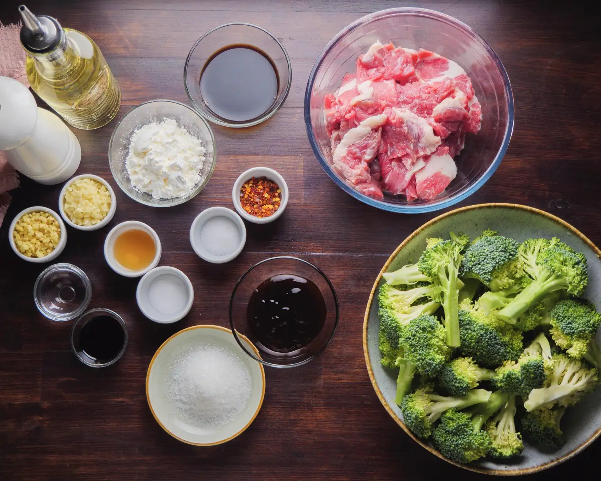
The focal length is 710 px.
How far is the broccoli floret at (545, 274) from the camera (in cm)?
69.6
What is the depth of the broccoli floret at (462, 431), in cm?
71.2
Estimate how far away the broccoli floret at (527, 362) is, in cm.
70.0
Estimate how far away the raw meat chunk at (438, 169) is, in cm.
74.1
